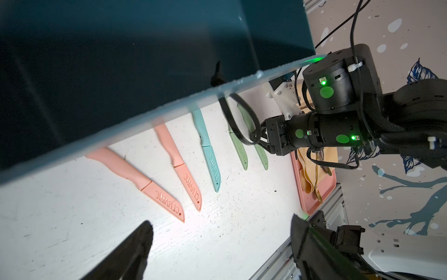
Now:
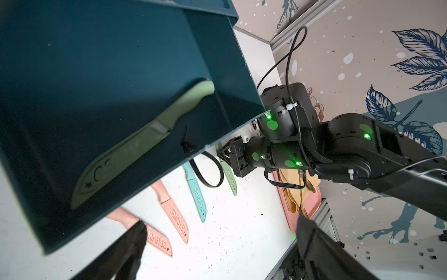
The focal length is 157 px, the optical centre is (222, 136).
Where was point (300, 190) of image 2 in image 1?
[316, 172]
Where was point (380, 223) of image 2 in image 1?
[397, 213]
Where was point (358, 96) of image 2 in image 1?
[399, 73]
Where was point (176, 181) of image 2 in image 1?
[190, 146]
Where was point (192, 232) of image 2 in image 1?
[206, 200]
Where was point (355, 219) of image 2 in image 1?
[369, 206]
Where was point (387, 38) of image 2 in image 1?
out of view
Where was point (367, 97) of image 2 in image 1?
[409, 74]
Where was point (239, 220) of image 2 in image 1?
[252, 194]
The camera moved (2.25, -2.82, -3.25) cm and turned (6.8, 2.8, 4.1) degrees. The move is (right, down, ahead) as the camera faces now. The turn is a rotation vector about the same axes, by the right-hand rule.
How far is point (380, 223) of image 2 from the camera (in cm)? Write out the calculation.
Same point in image 1: (397, 213)
Lens distortion: small, but non-square pixels can throw off triangulation
Depth ~ 59.4 cm
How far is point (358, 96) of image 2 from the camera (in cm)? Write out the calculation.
Same point in image 1: (399, 73)
Lens distortion: small
Without the rotation = (399, 73) rotated by (-6.8, -2.8, -4.1) degrees = (372, 85)
Shift in x = 372 - 358 = 14 px
Pixels from centre = 372 - 222 = 150 px
Depth = (focal length * move right - pixels from centre * move ahead) / shift = (157 * 2.25 - 150 * (-3.25)) / 14 = (353.25 - (-487.5)) / 14 = 840.75 / 14 = 60.1 cm
